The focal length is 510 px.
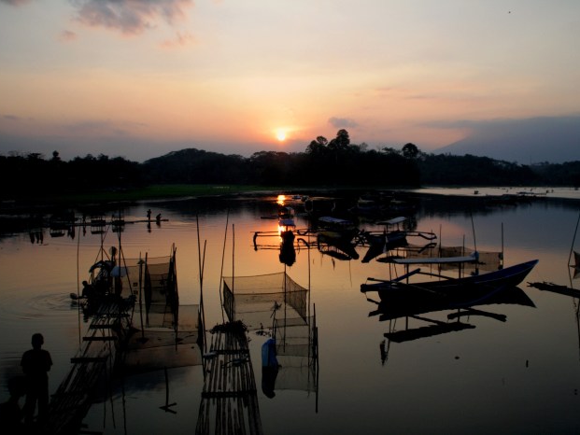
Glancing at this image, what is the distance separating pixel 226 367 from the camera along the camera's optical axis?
1155 centimetres

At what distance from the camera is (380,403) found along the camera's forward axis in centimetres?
1106

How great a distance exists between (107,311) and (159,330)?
81.8 inches

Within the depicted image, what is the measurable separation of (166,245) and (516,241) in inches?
955

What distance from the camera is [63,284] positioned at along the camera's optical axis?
21.3 meters

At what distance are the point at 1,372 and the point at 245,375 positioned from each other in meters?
6.01

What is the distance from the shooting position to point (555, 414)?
1053 centimetres

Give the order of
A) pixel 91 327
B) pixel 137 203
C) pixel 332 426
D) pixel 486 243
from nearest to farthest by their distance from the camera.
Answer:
pixel 332 426 < pixel 91 327 < pixel 486 243 < pixel 137 203

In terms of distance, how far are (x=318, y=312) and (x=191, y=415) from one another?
26.7 feet

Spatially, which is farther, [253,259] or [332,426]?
[253,259]

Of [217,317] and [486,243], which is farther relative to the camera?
[486,243]

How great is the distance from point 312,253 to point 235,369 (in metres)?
20.6

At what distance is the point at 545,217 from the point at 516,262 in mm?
31500

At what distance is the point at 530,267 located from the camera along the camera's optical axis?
19774 millimetres

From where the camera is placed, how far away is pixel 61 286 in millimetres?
20948

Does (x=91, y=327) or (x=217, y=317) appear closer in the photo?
(x=91, y=327)

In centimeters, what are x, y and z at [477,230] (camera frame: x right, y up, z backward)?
(1631, -110, -4362)

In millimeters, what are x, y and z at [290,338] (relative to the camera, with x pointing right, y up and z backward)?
(2, -3331, -13907)

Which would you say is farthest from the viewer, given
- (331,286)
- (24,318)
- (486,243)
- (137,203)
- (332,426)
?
(137,203)

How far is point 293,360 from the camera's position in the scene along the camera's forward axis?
41.7 ft

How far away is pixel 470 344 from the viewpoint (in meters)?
14.8

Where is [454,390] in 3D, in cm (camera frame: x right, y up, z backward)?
(383, -404, -1171)

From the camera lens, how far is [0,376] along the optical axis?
11952 millimetres
